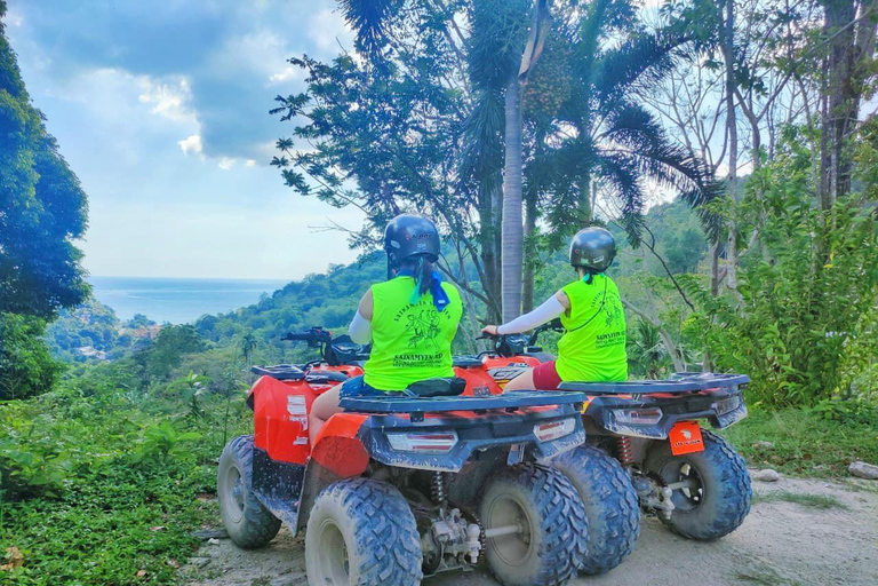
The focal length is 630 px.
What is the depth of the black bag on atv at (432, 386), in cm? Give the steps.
Opposite edges: (407, 390), (465, 383)
True size ≈ 31.9 cm
Size in the image = √((465 − 407)² + (390 − 383)²) = 58 px
Distance = focal length × true size / size in the image = 630 × 31.9 / 58 = 346.5 cm
